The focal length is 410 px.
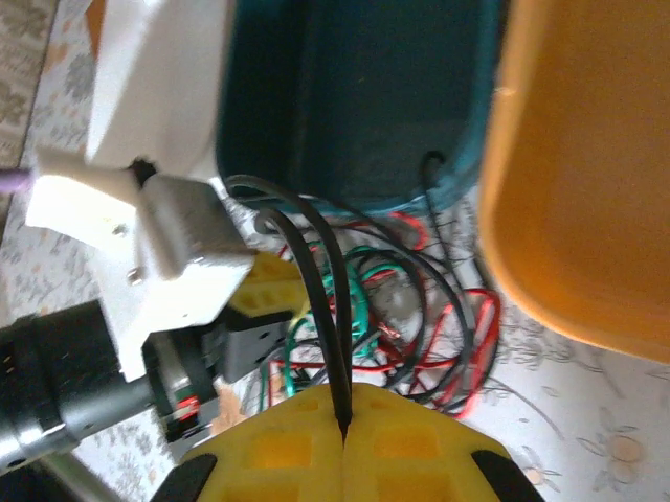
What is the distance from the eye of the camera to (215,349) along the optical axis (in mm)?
191

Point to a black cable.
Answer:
[337,377]

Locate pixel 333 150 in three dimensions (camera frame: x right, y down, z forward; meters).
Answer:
(-0.003, -0.070, 0.284)

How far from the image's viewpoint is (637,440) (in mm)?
177

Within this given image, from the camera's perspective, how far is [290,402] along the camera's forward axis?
0.266ft

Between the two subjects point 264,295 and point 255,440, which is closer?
point 255,440

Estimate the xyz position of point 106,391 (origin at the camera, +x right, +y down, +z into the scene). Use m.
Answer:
(-0.094, 0.057, 0.163)

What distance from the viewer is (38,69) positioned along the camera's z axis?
65.3 centimetres

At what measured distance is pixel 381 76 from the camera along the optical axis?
0.890 feet

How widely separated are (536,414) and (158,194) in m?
0.196

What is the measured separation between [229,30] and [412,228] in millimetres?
172

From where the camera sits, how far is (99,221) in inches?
5.20

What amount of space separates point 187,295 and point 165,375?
0.049 meters

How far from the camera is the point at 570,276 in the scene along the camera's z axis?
195 millimetres

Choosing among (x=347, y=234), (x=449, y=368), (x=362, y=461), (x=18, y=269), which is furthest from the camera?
(x=18, y=269)

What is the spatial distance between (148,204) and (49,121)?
1.847 ft

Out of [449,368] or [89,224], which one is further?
[449,368]

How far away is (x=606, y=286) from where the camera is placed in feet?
0.611
